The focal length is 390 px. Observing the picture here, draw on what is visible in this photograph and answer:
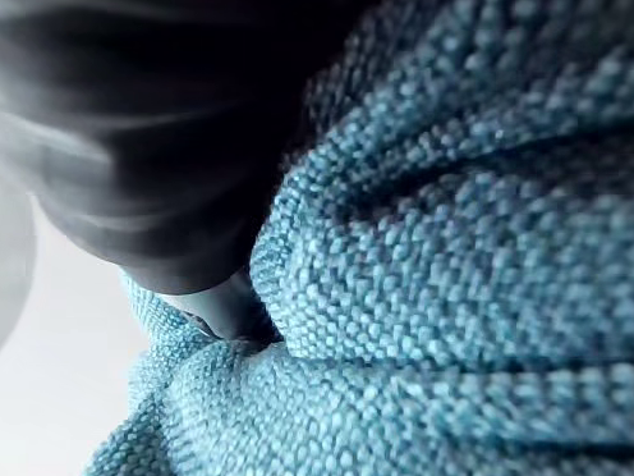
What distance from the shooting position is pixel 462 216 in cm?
5.2

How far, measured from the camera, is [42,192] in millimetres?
64

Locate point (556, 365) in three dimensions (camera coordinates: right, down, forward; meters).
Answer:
(0.031, 0.017, 0.047)

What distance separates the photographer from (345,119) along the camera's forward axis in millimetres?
57

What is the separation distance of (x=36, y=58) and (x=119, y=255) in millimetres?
32

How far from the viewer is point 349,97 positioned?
0.192 ft

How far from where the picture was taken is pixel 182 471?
0.065 metres

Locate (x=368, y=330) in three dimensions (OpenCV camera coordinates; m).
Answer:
(0.008, 0.014, 0.055)

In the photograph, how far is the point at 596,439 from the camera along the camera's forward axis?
1.74 inches

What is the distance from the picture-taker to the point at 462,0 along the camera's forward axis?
0.048 m

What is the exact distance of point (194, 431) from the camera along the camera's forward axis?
0.065 metres

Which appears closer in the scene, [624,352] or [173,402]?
[624,352]

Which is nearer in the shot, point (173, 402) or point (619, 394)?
point (619, 394)

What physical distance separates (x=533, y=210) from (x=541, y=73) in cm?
1.7

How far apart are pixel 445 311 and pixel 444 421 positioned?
15 millimetres

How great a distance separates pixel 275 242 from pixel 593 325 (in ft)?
0.151

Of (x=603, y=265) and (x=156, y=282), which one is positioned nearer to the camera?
(x=603, y=265)

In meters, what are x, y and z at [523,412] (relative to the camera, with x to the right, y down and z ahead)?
(0.027, 0.022, 0.046)

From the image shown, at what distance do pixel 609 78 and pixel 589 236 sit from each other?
1.9cm

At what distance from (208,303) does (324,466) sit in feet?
0.116

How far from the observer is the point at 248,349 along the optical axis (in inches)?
2.81
